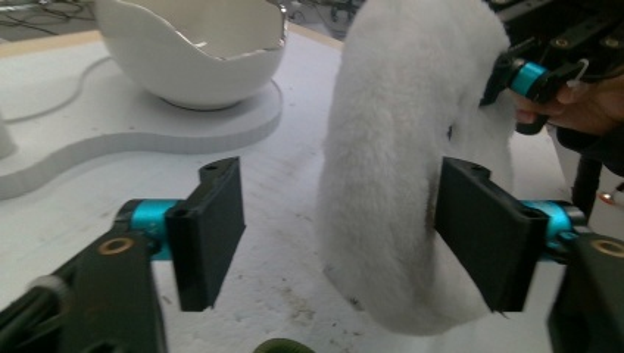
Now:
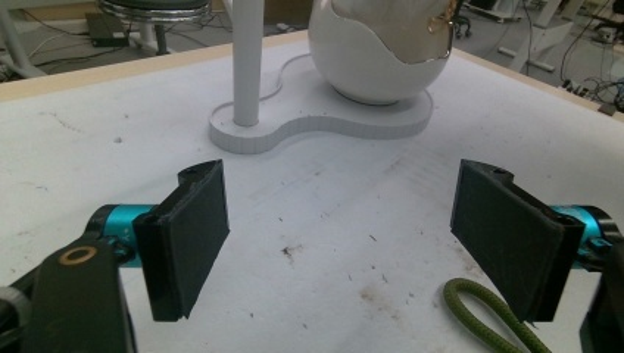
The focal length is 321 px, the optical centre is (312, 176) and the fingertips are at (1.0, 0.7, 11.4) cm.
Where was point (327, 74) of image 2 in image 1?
[138, 78]
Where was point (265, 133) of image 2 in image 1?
[20, 167]
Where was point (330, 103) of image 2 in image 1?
[143, 114]
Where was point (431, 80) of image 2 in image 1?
[271, 73]
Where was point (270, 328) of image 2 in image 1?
out of view
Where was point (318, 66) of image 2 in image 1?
[124, 69]
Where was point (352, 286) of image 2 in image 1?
out of view
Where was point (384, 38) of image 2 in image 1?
[190, 28]
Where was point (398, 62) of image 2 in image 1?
[212, 59]
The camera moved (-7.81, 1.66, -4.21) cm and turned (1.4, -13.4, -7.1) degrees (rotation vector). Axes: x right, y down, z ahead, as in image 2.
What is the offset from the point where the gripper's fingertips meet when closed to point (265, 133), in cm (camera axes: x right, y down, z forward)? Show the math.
Match in image 1: (20, 167)
Lens distortion: small
With the camera's turn undone = (20, 167) rotated by (-1.4, 13.4, 7.1) degrees = (137, 149)
Shift in x = 137 − 265 = -128 px
Pixels from centre = 137 − 312 = -175 px
Depth = (focal length × move right − pixels from centre × move ahead) ÷ shift = (321 × (-7.81) − (-175) × (-4.21)) ÷ (-128) = (-2507.01 − 736.75) ÷ (-128) = -3243.76 ÷ (-128) = 25.3 cm
Right of the camera = (x − centre x) × depth ÷ focal length = (265 − 312) × 25.3 ÷ 321 = -3.7 cm
Down from the camera = (y − centre y) × depth ÷ focal length = (133 − 176) × 25.3 ÷ 321 = -3.4 cm
Offset = (right, down, depth) − fingertips = (-3.7, -3.4, 25.3) − (1.0, 0.7, 11.4) = (-4.7, -4.1, 13.9) cm
Between the fingers? no
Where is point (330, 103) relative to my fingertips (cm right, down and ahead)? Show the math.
Match in image 1: (143, 114)
Lens distortion: small
With the camera's turn undone = (143, 114) rotated by (-1.4, 13.4, 7.1) degrees = (238, 113)
Shift in x = 238 − 330 = -92 px
Pixels from centre = 238 − 312 = -74 px
Depth = (focal length × move right − pixels from centre × move ahead) ÷ shift = (321 × (-7.81) − (-74) × (-4.21)) ÷ (-92) = (-2507.01 − 311.54) ÷ (-92) = -2818.55 ÷ (-92) = 30.6 cm
Right of the camera = (x − centre x) × depth ÷ focal length = (330 − 312) × 30.6 ÷ 321 = 1.7 cm
Down from the camera = (y − centre y) × depth ÷ focal length = (103 − 176) × 30.6 ÷ 321 = -7.0 cm
Offset = (right, down, depth) − fingertips = (1.7, -7.0, 30.6) − (1.0, 0.7, 11.4) = (0.7, -7.7, 19.2) cm
Between the fingers? no
